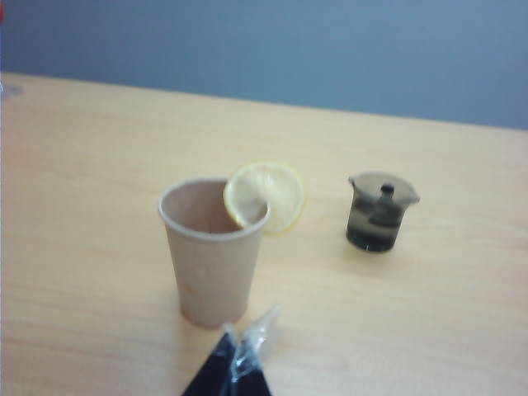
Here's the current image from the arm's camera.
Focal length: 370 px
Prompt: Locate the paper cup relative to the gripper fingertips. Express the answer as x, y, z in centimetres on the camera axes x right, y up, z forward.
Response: -2.8, 0.4, 14.6

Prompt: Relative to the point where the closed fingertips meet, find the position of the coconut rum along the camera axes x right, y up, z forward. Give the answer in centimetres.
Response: 10.9, 0.0, 26.9

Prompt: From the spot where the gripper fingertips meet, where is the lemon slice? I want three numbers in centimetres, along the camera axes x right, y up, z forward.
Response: 0.6, 3.8, 17.3

